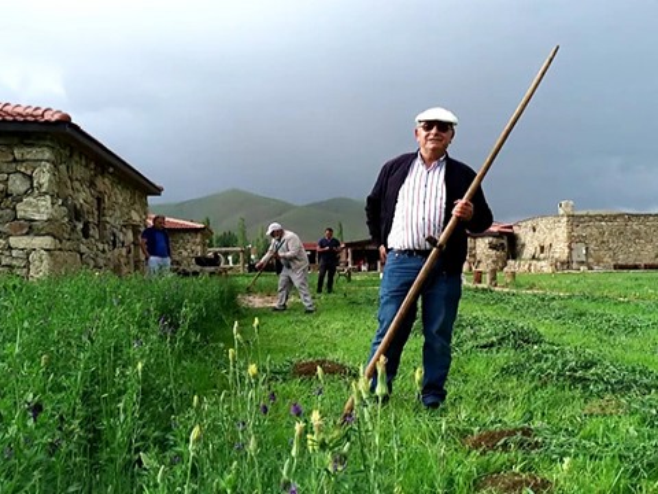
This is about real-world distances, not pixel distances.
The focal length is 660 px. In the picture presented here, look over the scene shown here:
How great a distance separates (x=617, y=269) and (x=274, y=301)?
29.0 metres

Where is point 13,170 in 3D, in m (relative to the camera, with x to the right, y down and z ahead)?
(-4.86, -1.17, 10.31)

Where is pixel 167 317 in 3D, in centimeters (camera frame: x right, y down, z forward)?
(-155, 68, 639)

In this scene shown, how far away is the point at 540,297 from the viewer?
47.6 ft

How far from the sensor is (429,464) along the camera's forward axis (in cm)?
288

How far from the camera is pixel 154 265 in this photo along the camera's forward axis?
1155 centimetres

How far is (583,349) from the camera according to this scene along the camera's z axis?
6690mm

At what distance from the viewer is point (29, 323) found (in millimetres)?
3690

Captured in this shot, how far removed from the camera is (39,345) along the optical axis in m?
3.35

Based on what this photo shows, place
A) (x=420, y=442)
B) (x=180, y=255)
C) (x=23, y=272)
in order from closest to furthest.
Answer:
(x=420, y=442) < (x=23, y=272) < (x=180, y=255)

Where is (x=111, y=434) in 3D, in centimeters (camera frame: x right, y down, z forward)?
(-87, 75, 267)

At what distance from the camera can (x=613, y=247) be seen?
123 ft

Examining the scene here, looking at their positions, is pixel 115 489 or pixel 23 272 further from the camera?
pixel 23 272

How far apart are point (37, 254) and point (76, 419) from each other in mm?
8492

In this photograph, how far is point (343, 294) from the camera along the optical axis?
16.0 metres

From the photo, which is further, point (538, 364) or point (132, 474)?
point (538, 364)

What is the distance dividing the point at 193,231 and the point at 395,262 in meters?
28.2

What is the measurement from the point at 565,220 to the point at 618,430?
35683 millimetres

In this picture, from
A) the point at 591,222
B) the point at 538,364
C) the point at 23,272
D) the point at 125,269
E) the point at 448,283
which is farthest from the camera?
the point at 591,222

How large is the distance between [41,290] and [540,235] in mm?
38180

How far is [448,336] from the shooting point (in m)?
4.30

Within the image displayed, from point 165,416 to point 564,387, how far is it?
2.90 m
